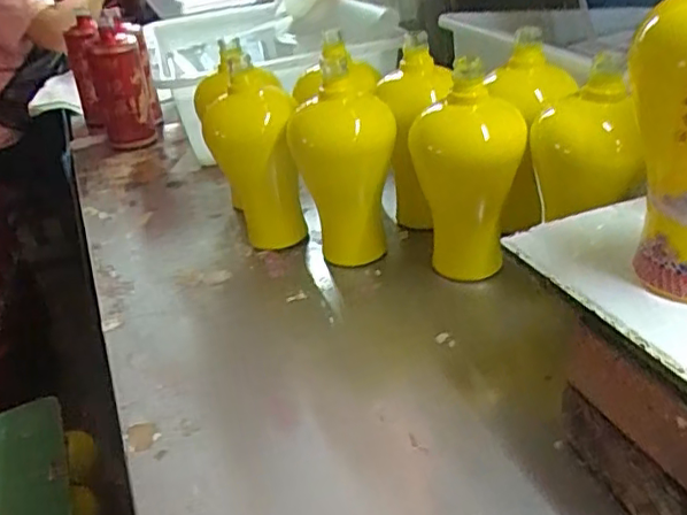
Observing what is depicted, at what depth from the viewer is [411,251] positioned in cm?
74.4

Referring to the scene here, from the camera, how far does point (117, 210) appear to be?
2.974 ft

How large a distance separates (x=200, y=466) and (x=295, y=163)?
368 millimetres

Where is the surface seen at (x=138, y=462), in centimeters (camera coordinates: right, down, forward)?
(-15.7, 15.7, 50.7)

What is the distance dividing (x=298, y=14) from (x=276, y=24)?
1.98 inches

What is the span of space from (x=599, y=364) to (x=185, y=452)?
31.0cm

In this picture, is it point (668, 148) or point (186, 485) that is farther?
point (186, 485)

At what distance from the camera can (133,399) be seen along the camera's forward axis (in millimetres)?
569

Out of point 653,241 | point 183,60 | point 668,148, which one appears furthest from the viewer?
point 183,60

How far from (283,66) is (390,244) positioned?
303mm

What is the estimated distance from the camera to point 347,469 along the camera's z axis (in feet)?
1.581

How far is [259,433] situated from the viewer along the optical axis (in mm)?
526

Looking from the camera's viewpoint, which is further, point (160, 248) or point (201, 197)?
point (201, 197)

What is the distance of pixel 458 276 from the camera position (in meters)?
0.679

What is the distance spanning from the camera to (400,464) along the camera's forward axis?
18.86 inches

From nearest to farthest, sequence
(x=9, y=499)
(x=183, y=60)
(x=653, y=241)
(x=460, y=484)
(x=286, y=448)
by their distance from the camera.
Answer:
(x=653, y=241), (x=460, y=484), (x=286, y=448), (x=9, y=499), (x=183, y=60)

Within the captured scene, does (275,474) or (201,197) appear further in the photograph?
(201,197)

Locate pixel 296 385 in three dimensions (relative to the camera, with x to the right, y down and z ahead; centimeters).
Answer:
(-4.0, 11.0, 57.0)

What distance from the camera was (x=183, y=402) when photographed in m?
0.564

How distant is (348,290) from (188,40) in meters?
0.681

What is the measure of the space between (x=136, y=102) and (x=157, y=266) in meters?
0.356

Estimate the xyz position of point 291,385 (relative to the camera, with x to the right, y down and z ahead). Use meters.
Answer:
(-0.045, 0.111, 0.571)

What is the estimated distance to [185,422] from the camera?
540 millimetres
